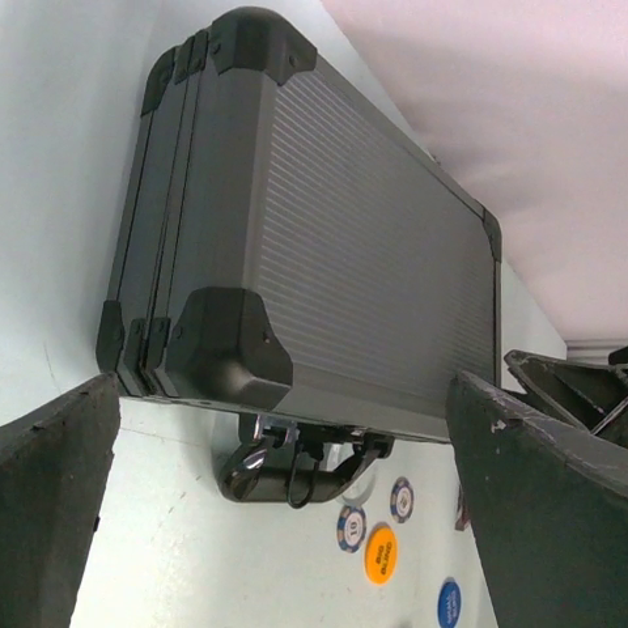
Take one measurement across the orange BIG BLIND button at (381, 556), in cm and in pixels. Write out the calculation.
Real span ≈ 5.2 cm
Endpoints: (381, 525), (381, 584)
Span in pixels = 584 − 525 = 59 px
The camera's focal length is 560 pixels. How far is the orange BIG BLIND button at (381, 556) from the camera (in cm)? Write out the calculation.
Depth = focal length × real span ÷ span in pixels = 560 × 5.2 ÷ 59 = 49.4 cm
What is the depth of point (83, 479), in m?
0.121
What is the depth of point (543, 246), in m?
0.761
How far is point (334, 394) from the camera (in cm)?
30.1
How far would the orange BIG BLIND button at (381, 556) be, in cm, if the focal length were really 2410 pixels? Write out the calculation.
Depth = focal length × real span ÷ span in pixels = 2410 × 5.2 ÷ 59 = 212.4 cm
